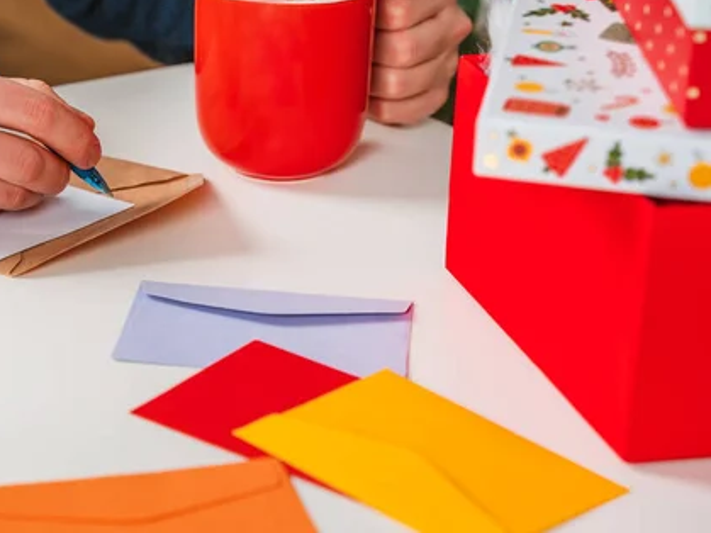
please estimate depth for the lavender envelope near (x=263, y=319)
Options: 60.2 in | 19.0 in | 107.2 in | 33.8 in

33.8 in

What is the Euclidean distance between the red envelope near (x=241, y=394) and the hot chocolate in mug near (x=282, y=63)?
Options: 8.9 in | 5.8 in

8.9 in

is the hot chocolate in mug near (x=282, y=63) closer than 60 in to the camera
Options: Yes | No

Yes

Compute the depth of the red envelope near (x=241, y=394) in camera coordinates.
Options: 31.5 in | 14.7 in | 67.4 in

31.5 in

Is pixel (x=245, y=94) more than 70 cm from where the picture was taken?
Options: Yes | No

Yes

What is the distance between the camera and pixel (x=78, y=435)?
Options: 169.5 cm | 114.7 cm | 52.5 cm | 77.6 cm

77.6 cm

